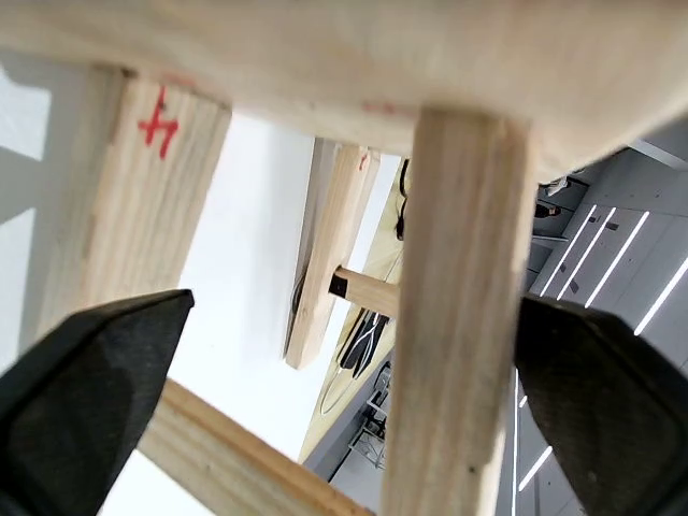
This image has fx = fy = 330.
What distance is pixel (x=572, y=461) from the camera at, in centimeters?
Answer: 6.7cm.
What distance is the plain wooden bar at (x=456, y=324) from the camera at, in centimeters?
Answer: 6.7cm.
What distance is pixel (x=85, y=48) from the camera at, in centimeters?
Answer: 8.1cm.
What distance is pixel (x=231, y=441) from the camera at, in centimeters?
Answer: 10.0cm.
